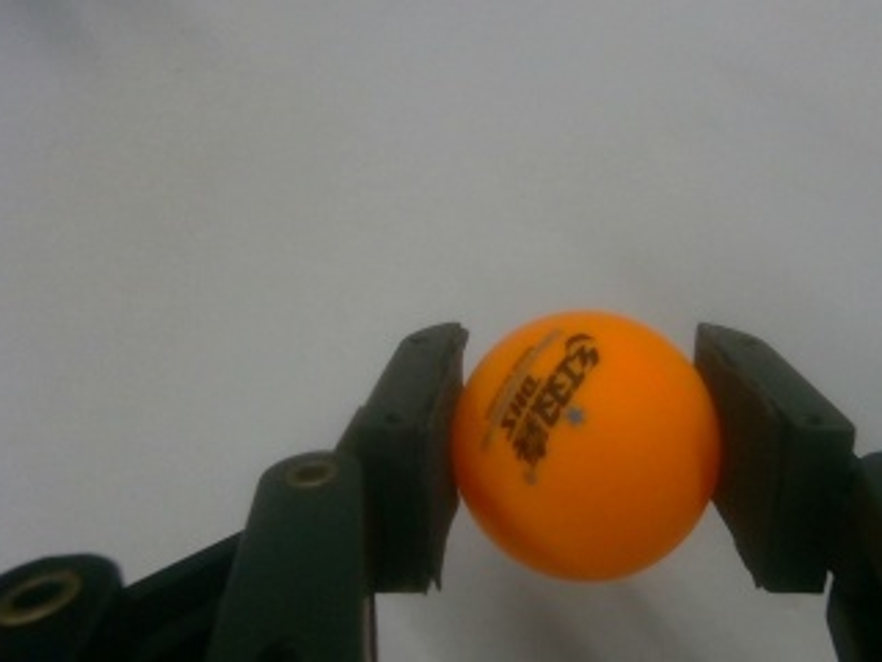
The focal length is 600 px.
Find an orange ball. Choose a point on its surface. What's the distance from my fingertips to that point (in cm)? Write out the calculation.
Where the fingertips would meet: pixel (572, 365), depth ≈ 11.2 cm
Orange ball: pixel (585, 420), depth ≈ 7.5 cm
Forward = object depth − fingertip depth = 7.5 − 11.2 = -3.7 cm
Right of the fingertips ≈ -0.1 cm
Down from the fingertips ≈ 0.5 cm
Straight-line distance = √(forward² + right² + down²) = √((-3.7)² + (-0.1)² + 0.5²) = 3.7 cm
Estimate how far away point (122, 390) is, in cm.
15.8
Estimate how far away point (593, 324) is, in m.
0.084
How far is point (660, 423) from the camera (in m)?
0.076
